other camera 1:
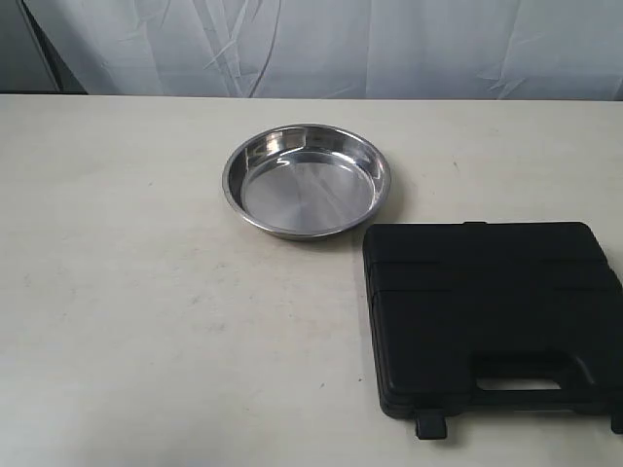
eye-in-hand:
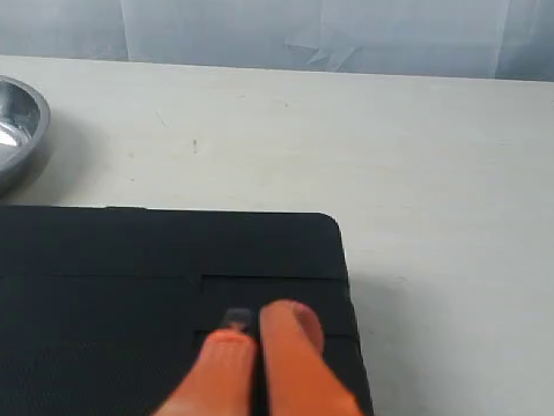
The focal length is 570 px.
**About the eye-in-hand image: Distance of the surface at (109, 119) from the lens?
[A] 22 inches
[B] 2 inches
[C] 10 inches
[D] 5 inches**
A

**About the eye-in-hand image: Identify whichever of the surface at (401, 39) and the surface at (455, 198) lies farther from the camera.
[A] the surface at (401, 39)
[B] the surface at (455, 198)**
A

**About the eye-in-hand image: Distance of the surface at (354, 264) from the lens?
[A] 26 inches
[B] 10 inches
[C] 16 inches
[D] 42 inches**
C

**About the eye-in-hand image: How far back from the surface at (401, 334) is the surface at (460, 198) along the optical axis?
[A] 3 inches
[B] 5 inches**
B

